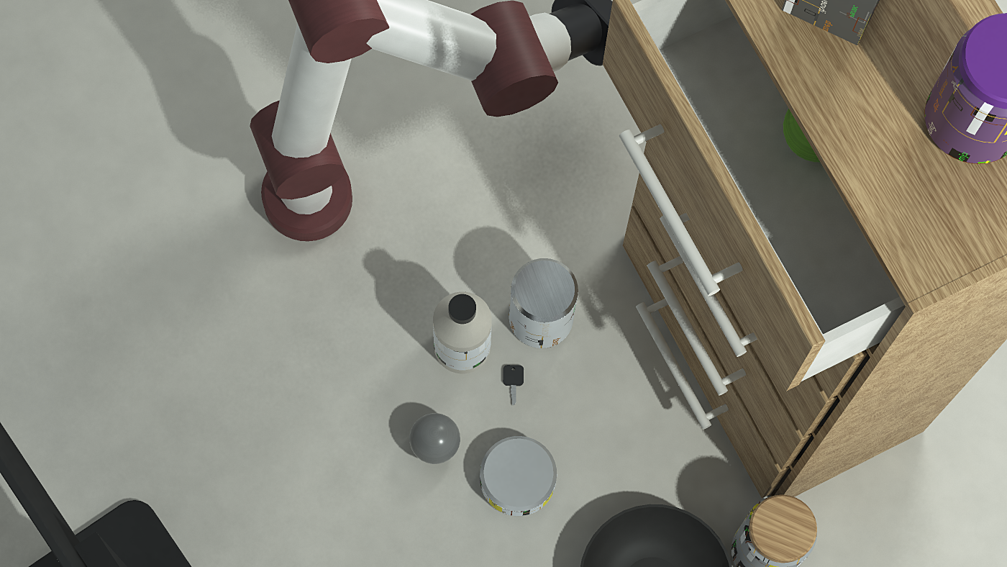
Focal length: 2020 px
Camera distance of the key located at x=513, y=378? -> 2.29 m
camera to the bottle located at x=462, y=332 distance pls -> 2.18 m
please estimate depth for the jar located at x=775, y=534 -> 2.10 m
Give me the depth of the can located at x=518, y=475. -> 2.22 m
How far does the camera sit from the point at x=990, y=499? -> 2.26 m
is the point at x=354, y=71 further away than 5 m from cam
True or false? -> false
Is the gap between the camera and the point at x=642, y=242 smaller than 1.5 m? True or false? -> false
